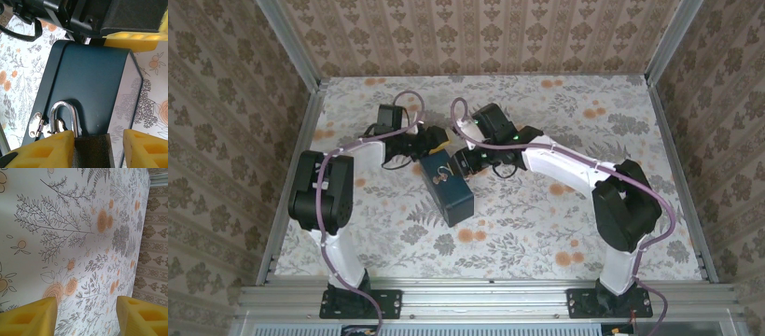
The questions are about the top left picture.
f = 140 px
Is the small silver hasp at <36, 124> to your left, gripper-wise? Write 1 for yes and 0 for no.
1
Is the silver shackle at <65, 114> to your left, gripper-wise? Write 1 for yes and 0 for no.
1
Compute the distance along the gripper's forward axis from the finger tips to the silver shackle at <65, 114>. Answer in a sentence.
Projected onto the approach axis, the distance from the fingertips to the silver shackle at <65, 114> comes to 2.9 centimetres.
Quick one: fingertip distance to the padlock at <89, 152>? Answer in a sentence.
The straight-line distance between the gripper tips and the padlock at <89, 152> is 1.4 centimetres.
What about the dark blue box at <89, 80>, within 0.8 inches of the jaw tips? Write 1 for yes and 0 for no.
0
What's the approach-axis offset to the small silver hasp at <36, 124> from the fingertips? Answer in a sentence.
Ignoring sideways offset, the small silver hasp at <36, 124> is ahead of the fingertips along the tool axis by 2.7 centimetres.
